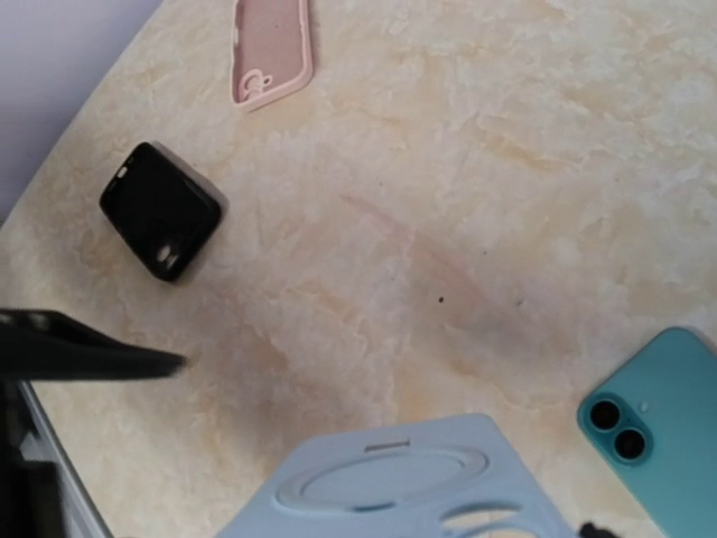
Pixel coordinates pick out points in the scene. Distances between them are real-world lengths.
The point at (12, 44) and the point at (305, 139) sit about 41.4 cm from each other.
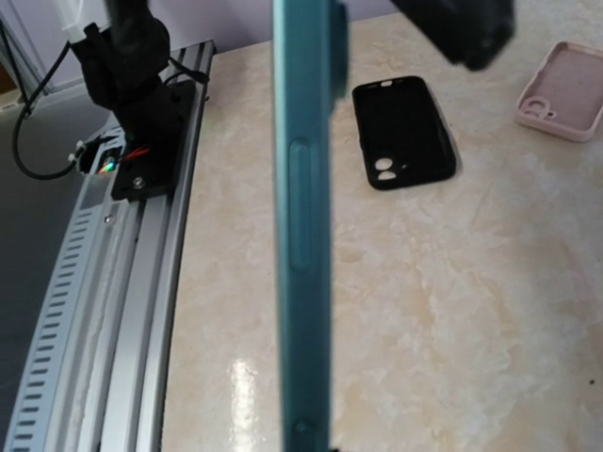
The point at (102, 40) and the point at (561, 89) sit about 43.6 cm from each other.
